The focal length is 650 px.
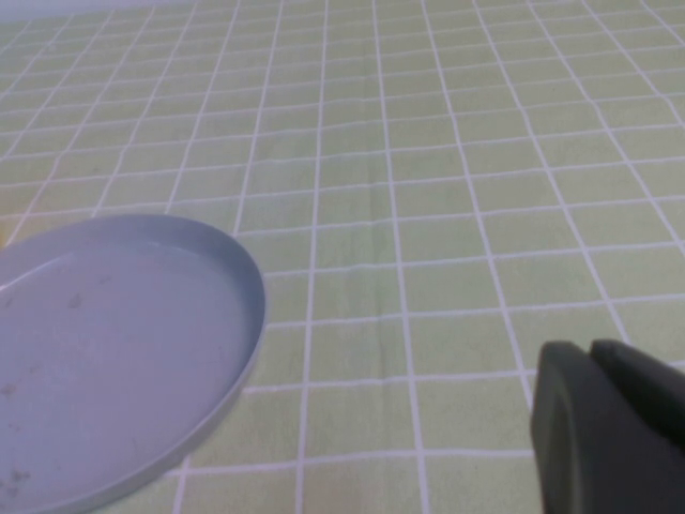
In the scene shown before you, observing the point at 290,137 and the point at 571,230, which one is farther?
the point at 290,137

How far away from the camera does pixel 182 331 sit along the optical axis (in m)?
0.341

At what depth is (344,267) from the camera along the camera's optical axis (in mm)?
374

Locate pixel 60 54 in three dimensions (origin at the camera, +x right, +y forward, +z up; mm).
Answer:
(-286, 671, 222)

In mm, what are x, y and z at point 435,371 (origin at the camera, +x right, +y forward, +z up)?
(45, 310, -48)

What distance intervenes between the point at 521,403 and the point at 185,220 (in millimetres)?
221

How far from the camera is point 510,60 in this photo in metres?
0.560

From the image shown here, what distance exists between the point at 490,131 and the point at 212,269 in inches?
9.13

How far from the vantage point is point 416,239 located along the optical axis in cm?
38.7

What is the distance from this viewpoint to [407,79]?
1.812 feet

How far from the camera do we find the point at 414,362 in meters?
0.315

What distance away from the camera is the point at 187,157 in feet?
1.605

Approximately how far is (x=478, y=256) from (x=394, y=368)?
9.5 cm

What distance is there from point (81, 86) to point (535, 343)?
0.488m

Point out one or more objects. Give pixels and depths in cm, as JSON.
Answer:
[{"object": "grey-blue plate", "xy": [108, 343], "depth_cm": 33.9}]

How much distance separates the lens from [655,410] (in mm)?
92

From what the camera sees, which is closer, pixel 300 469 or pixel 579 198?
pixel 300 469

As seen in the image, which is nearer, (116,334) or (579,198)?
(116,334)
